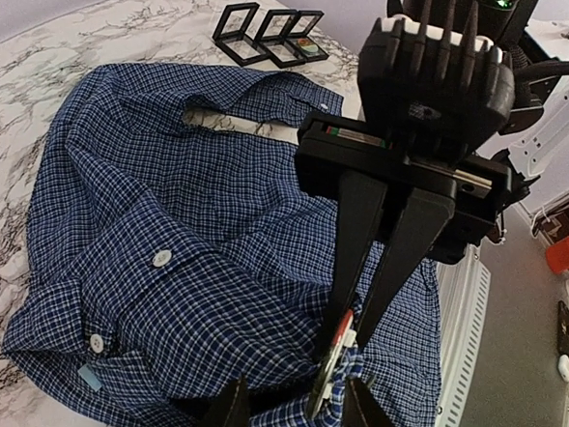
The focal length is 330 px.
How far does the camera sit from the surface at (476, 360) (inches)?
14.9
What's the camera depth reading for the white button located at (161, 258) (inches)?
6.9
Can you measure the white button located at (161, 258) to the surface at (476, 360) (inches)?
17.4
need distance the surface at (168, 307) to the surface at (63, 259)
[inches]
5.7
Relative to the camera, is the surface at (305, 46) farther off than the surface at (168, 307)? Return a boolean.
True
